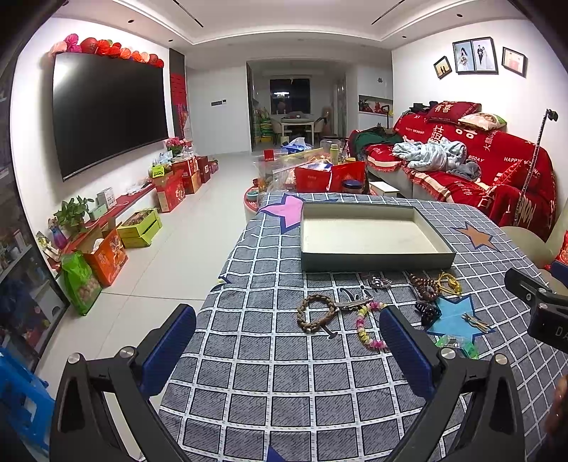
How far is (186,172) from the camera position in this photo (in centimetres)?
232.9

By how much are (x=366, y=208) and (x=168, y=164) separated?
8.525 ft

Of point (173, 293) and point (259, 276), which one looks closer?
point (259, 276)

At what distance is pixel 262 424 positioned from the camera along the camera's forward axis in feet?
0.511

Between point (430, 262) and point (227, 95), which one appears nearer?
point (430, 262)

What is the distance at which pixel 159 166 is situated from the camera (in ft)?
7.374

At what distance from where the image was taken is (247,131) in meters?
4.417

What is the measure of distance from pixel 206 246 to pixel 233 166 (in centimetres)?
258.9

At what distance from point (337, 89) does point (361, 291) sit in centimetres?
623.9

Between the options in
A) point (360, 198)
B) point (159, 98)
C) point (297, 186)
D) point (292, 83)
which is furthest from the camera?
point (292, 83)

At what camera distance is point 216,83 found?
371.4cm

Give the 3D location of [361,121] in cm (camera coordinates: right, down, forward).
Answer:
(168.5, -275.7, 419.4)

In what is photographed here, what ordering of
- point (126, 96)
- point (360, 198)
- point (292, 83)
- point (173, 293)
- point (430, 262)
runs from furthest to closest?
point (292, 83) > point (126, 96) > point (173, 293) > point (360, 198) > point (430, 262)

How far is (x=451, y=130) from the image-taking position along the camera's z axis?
1532 mm

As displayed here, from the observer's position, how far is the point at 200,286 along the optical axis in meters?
1.135

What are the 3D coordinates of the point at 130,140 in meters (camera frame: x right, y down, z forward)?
(-1.619, -1.071, 1.665)

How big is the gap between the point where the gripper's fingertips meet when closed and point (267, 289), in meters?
0.189

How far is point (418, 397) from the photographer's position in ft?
0.521

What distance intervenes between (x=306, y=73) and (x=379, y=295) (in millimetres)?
6332

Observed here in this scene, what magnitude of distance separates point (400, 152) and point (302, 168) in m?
1.324

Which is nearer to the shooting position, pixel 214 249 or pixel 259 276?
pixel 259 276

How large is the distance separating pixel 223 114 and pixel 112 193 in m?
3.581

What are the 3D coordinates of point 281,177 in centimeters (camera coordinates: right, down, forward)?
(-2.4, -30.5, 98.7)

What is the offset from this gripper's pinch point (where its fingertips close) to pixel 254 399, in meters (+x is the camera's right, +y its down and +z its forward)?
(-0.032, 0.124, 0.049)

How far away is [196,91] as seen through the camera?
12.260 ft

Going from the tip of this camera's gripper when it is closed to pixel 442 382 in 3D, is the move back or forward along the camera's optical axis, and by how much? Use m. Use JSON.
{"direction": "back", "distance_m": 0.085}

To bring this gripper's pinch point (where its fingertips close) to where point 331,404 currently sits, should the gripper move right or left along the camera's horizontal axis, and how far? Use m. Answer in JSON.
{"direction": "right", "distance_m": 0.045}
